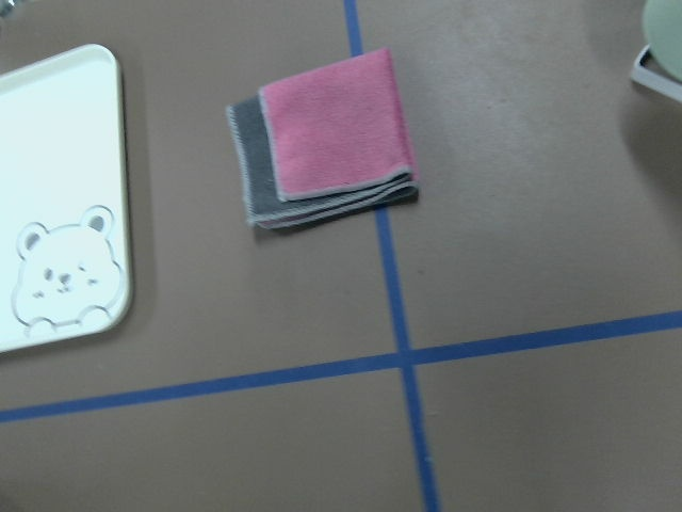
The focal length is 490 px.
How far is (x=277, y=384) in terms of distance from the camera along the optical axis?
371 millimetres

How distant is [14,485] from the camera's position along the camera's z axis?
1.458 ft

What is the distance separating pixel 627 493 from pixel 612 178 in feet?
0.624

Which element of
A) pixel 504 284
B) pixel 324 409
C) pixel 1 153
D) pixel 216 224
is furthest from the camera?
pixel 1 153

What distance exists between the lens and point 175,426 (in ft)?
1.298

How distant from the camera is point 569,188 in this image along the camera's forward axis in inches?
12.92

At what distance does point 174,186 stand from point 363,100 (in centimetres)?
20.0

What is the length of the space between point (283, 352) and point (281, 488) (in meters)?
0.095

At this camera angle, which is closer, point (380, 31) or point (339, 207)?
point (339, 207)

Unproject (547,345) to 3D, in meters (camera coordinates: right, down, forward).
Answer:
(0.130, 0.057, 0.310)

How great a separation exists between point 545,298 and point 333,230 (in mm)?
160

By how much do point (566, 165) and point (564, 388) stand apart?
0.146 meters

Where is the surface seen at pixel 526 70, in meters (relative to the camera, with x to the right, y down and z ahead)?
(0.136, -0.134, 0.359)

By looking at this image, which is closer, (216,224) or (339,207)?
(339,207)

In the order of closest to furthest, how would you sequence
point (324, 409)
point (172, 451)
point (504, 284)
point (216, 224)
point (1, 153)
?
point (504, 284), point (324, 409), point (172, 451), point (216, 224), point (1, 153)

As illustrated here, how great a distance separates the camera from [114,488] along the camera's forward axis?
40.5 centimetres

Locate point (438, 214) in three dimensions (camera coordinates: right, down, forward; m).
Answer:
(0.070, -0.028, 0.356)

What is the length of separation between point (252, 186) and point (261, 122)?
0.054 metres

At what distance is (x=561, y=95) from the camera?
1.132 feet

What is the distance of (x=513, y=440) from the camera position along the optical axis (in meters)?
0.305

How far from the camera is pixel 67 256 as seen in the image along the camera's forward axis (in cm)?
45.8

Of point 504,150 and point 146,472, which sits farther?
point 146,472

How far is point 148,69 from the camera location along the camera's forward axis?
0.499m
